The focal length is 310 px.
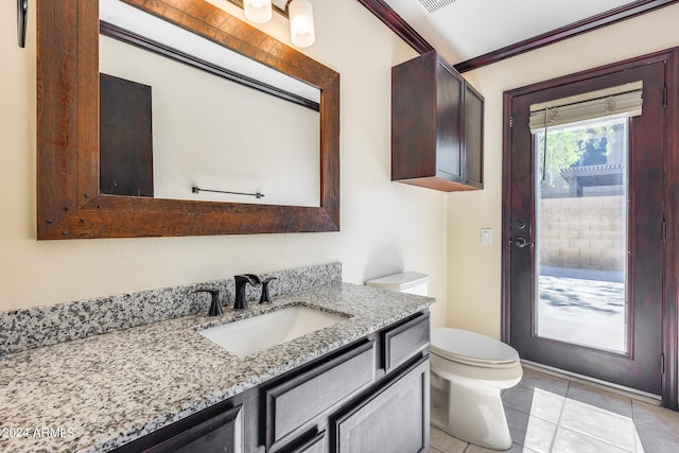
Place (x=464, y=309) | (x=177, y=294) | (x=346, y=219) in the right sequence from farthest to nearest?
(x=464, y=309) > (x=346, y=219) > (x=177, y=294)

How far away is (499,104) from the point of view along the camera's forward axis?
2.45 meters

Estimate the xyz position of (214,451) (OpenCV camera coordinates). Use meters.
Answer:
(-0.23, 0.42, 0.58)

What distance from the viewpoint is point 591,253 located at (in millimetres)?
2092

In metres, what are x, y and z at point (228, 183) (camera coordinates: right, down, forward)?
(-0.42, -0.17, 1.18)

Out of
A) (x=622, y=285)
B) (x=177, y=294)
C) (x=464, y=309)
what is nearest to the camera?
(x=177, y=294)

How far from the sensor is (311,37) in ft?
4.39

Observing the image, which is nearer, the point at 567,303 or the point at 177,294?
the point at 177,294

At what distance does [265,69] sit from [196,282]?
2.98ft

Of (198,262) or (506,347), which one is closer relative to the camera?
(198,262)

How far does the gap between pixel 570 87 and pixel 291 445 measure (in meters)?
2.69

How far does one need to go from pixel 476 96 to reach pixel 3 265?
2642 mm

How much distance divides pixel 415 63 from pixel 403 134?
415 mm

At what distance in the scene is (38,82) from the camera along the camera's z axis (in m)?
0.80

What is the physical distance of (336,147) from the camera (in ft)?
5.15

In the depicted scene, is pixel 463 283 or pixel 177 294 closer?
pixel 177 294

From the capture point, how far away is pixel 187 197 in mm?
1065

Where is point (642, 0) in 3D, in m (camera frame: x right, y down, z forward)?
(1.81, -1.35, 1.85)

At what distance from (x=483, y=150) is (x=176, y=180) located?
7.49ft

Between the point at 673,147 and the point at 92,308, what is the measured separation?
2.93 metres

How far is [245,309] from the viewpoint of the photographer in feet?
3.69

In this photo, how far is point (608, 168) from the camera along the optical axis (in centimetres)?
204

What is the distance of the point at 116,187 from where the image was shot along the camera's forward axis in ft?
3.01
